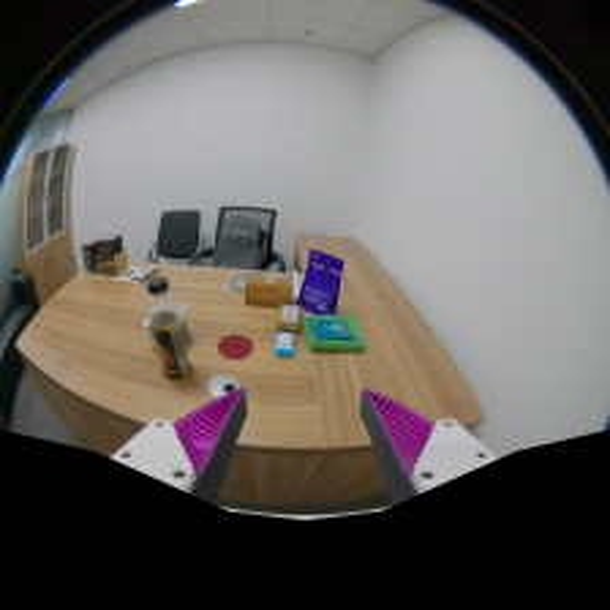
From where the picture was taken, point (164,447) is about 6.8 cm away.
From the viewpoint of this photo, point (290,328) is 66.5 cm away.
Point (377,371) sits 58.3 cm from the camera.
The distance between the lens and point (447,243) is 75.5 cm.
